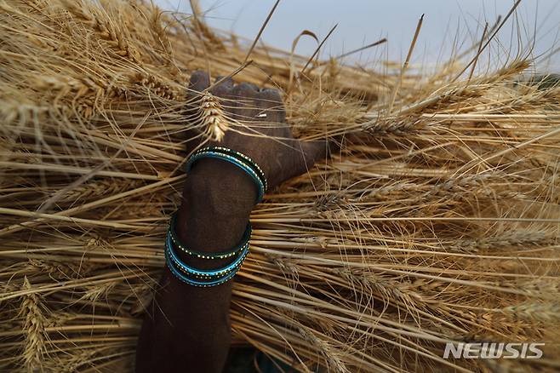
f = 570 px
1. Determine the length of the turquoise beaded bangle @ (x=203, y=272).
6.0 centimetres
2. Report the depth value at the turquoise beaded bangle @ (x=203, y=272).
46.5 centimetres
